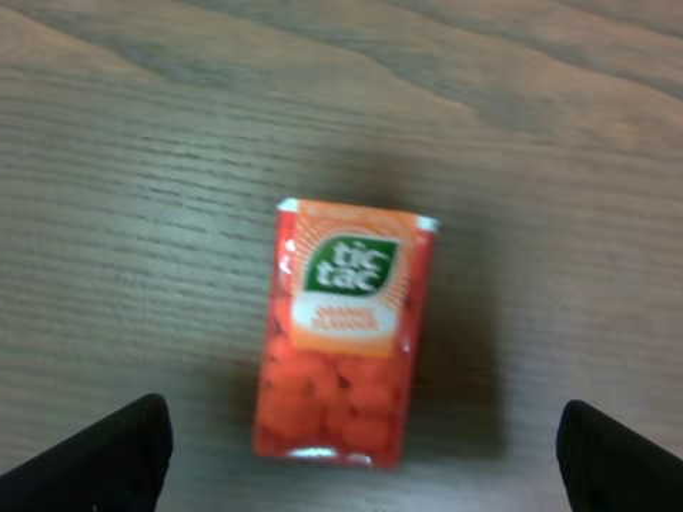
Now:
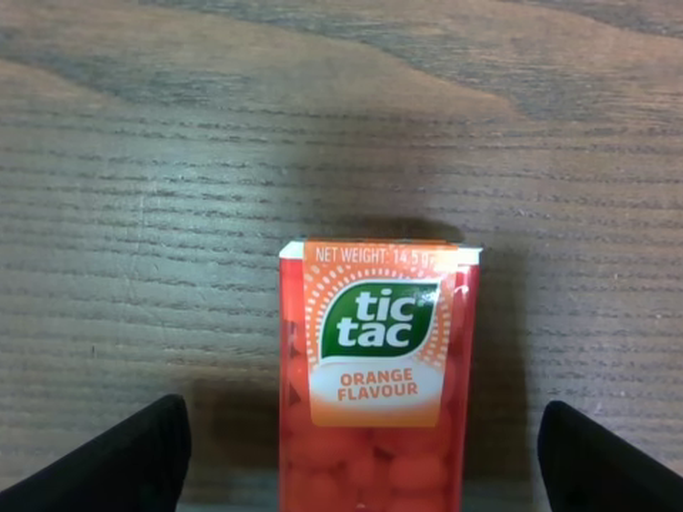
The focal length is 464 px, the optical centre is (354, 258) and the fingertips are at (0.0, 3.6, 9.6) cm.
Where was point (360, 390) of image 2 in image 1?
[330, 321]
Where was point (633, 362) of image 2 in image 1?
[558, 332]
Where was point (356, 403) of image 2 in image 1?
[327, 331]
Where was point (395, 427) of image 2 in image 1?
[356, 354]
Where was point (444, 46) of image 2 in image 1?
[425, 63]
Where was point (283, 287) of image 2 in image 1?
[278, 233]
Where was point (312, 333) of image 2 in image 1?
[298, 270]
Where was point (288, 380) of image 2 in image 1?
[275, 309]
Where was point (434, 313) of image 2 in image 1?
[394, 265]
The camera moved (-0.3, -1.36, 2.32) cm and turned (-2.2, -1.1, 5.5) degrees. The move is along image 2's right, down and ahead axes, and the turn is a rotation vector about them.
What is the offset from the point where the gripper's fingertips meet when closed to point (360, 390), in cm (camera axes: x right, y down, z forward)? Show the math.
Match in image 1: (330, 321)
Lens distortion: small
Corrected for the turn = (330, 321) rotated by (2.2, 1.1, -5.5) degrees = (344, 304)
Parallax in y = 304 − 390 = -86 px
Pixels from centre = 304 − 258 = 46 px
Depth = (focal length × move down − pixels from centre × move ahead) ÷ parallax = (464 × (-1.36) − 46 × 2.32) ÷ (-86) = (-631.04 − 106.72) ÷ (-86) = -737.76 ÷ (-86) = 8.6 cm
Right of the camera = (x − centre x) × depth ÷ focal length = (360 − 354) × 8.6 ÷ 464 = 0.1 cm
Down from the camera = (y − centre y) × depth ÷ focal length = (390 − 258) × 8.6 ÷ 464 = 2.4 cm
Offset = (right, down, depth) − fingertips = (0.1, 2.4, 8.6) − (0.0, 3.6, 9.6) = (0.1, -1.2, -1.0) cm
Between the fingers? maybe
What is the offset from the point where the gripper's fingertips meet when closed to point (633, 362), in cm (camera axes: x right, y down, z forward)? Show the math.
Match in image 1: (558, 332)
Lens distortion: small
Corrected for the turn = (558, 332) rotated by (2.2, 1.1, -5.5) degrees = (573, 294)
Parallax in y = 294 − 362 = -68 px
Pixels from centre = 294 − 258 = 36 px
Depth = (focal length × move down − pixels from centre × move ahead) ÷ parallax = (464 × (-1.36) − 36 × 2.32) ÷ (-68) = (-631.04 − 83.52) ÷ (-68) = -714.56 ÷ (-68) = 10.5 cm
Right of the camera = (x − centre x) × depth ÷ focal length = (633 − 354) × 10.5 ÷ 464 = 6.3 cm
Down from the camera = (y − centre y) × depth ÷ focal length = (362 − 258) × 10.5 ÷ 464 = 2.4 cm
Offset = (right, down, depth) − fingertips = (6.3, 2.4, 10.5) − (0.0, 3.6, 9.6) = (6.3, -1.2, 0.9) cm
Between the fingers? no
